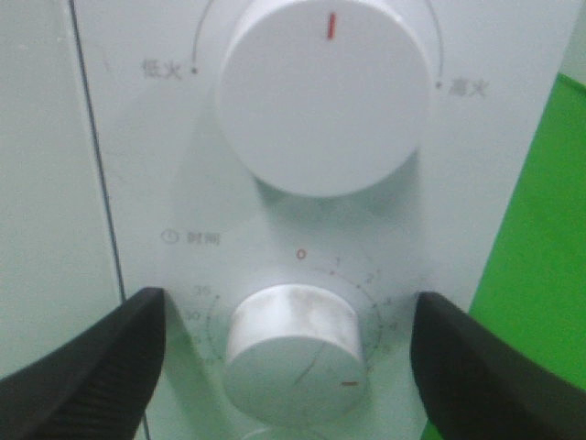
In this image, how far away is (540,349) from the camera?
26.9 cm

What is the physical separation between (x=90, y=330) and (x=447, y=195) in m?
0.082

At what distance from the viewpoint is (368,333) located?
0.129 metres

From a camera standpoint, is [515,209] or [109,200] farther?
[515,209]

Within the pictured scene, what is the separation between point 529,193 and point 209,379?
1.255 ft

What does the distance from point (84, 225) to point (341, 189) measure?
66mm

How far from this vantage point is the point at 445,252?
0.116m

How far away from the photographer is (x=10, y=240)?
4.54 inches

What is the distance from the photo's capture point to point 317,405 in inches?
4.74

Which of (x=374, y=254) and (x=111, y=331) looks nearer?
(x=111, y=331)

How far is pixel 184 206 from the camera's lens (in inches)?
4.27

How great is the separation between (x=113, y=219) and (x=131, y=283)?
0.79 inches

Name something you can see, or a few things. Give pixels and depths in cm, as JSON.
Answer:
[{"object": "small white knob", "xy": [293, 353], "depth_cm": 11.0}, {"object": "bigger white knob", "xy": [325, 91], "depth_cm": 7.7}]

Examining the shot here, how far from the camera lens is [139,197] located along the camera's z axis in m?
0.107

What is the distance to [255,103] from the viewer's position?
7.8 cm

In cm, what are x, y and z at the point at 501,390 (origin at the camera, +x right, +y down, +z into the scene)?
(3.6, 3.3, 8.0)

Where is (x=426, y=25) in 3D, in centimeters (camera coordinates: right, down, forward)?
(2.5, -3.4, 8.7)
